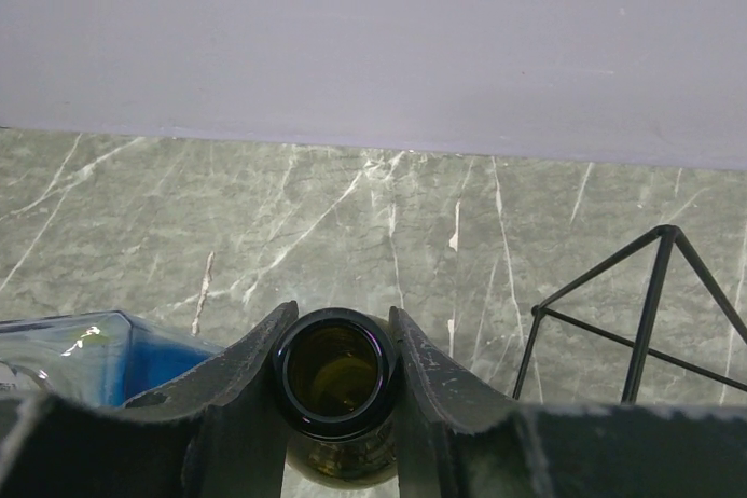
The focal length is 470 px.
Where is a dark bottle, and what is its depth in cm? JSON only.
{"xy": [335, 355], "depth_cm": 12.7}
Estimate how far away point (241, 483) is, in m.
0.082
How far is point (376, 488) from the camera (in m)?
0.362
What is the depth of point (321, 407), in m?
0.123
